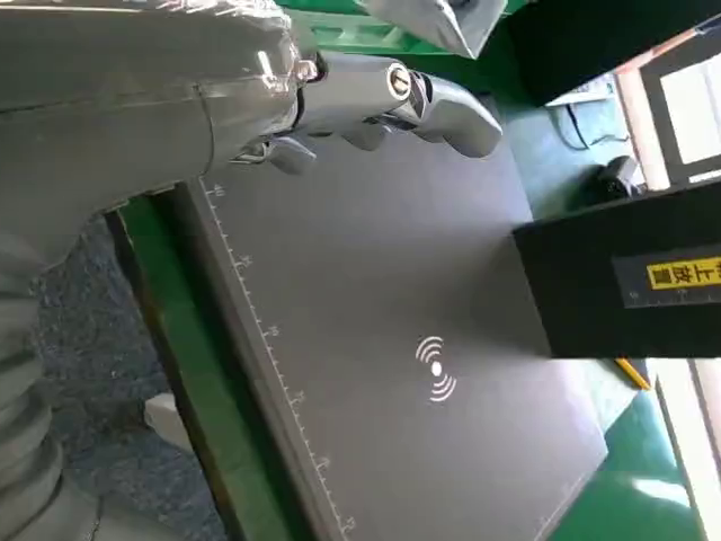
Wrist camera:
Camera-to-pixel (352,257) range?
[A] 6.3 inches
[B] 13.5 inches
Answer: B
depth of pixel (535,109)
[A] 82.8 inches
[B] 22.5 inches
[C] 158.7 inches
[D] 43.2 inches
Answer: B
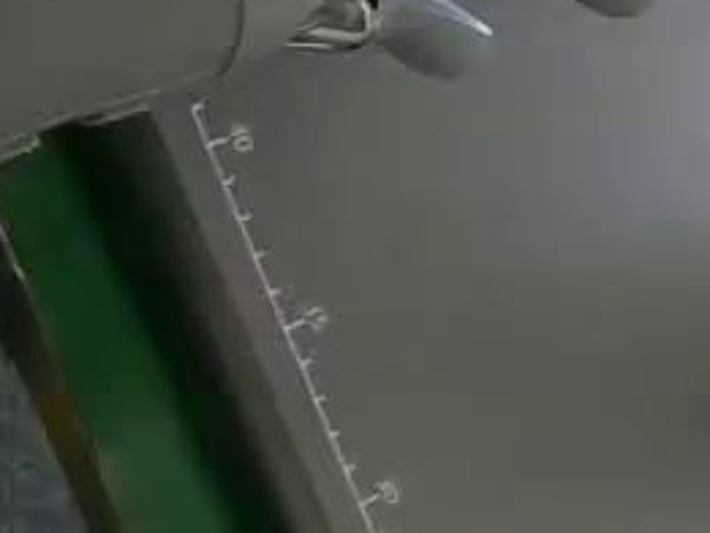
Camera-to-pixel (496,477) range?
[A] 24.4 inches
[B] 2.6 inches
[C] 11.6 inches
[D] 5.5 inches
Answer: C
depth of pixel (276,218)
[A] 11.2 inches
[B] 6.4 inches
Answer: A
